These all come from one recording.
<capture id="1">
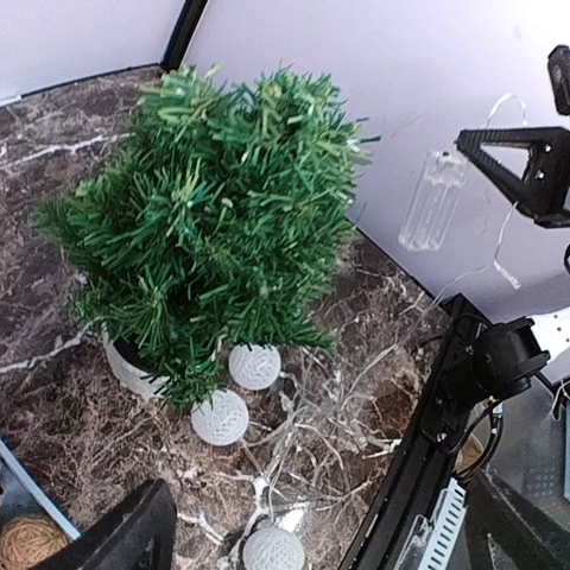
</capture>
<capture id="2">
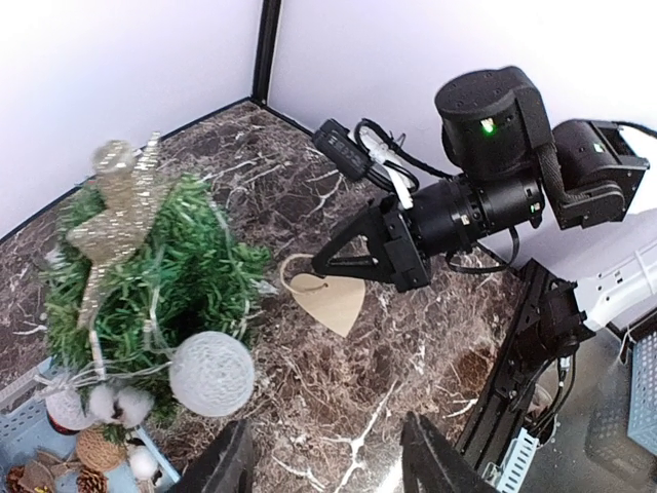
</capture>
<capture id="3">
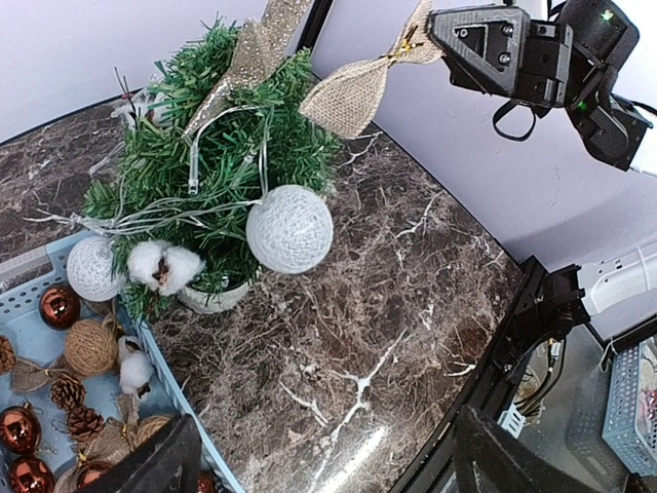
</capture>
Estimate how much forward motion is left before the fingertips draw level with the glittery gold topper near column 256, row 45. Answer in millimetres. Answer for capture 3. 100 millimetres
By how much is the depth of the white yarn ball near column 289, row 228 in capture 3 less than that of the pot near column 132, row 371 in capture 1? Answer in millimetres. 106 millimetres
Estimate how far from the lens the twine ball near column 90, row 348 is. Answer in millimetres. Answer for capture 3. 261 millimetres
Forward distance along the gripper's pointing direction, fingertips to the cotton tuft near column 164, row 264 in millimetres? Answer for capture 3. 123 millimetres
